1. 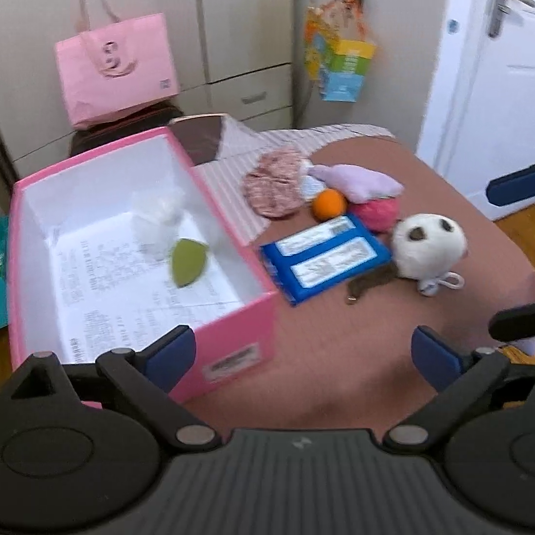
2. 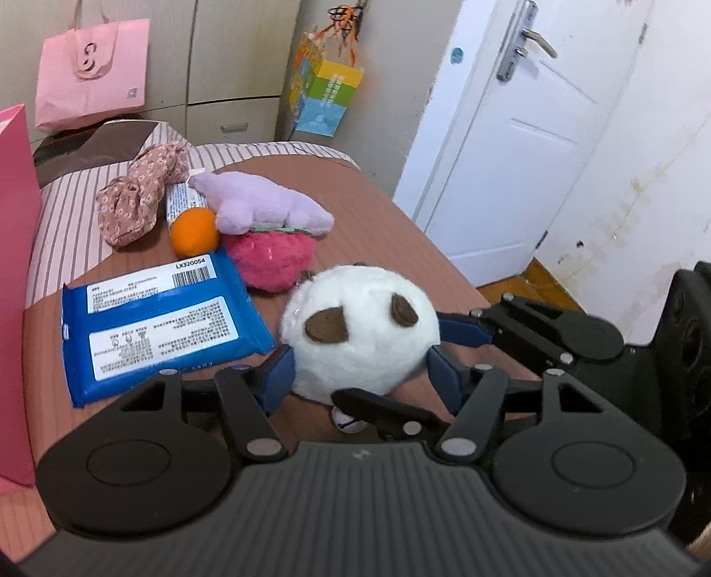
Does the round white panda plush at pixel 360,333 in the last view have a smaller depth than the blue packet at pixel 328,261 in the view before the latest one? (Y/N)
Y
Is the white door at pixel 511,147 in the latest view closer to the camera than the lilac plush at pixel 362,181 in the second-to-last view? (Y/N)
N
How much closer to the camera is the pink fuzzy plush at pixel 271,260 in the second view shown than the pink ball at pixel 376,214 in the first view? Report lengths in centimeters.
22.1cm
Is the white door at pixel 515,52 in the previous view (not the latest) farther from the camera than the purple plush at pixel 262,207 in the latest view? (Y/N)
Y
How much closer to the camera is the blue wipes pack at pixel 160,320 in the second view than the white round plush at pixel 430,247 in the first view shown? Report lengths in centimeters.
19.8cm
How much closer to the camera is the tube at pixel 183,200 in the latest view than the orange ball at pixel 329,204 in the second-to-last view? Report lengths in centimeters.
19.2cm
